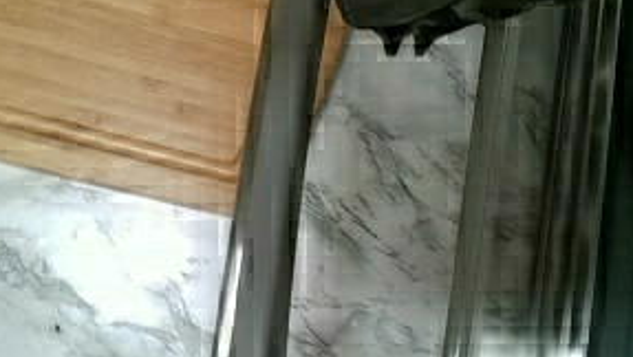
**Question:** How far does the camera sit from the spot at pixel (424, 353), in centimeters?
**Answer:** Around 34cm.

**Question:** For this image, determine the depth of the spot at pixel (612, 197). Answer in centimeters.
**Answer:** 32cm from the camera.

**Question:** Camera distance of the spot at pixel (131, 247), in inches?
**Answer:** Estimated at 13in.

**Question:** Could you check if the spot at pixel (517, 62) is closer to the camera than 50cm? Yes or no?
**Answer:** yes

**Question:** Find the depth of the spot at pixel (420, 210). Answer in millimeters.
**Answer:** I'd estimate 347mm.

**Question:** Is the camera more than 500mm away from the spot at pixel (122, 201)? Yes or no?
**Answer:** no

